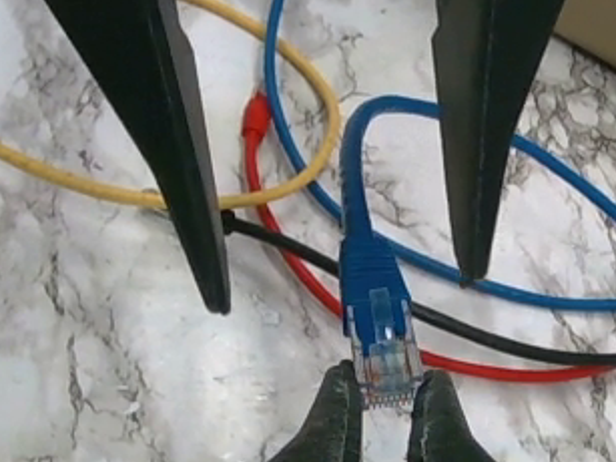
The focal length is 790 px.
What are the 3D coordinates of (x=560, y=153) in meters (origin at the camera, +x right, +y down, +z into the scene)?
(0.149, -0.046, 0.452)

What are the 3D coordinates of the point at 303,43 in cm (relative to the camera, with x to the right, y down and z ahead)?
(-0.1, -10.8, 46.9)

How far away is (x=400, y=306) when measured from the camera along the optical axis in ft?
0.477

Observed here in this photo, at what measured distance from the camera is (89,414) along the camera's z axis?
1.000ft

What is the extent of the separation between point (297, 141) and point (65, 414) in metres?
0.181

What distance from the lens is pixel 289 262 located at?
35.6cm

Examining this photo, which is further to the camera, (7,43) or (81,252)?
(7,43)

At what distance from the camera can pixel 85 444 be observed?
0.297m

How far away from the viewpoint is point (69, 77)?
414 mm

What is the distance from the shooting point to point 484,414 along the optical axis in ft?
1.090

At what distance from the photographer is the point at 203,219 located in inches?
6.67

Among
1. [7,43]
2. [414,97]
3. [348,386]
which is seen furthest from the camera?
[414,97]

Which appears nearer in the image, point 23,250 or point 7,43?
point 23,250

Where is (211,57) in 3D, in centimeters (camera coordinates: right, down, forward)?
(-5.0, -9.3, 44.5)

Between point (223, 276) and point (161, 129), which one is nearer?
point (161, 129)

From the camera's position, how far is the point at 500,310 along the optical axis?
14.58 inches

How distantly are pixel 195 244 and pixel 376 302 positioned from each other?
0.148 ft

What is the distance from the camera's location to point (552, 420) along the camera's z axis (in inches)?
13.22

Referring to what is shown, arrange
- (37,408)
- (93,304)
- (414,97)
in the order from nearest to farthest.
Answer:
(37,408) → (93,304) → (414,97)

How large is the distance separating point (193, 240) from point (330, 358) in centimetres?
17.7

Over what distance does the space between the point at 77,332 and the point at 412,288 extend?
0.146m

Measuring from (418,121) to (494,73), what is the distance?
29.3 centimetres

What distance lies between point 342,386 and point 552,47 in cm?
44.4
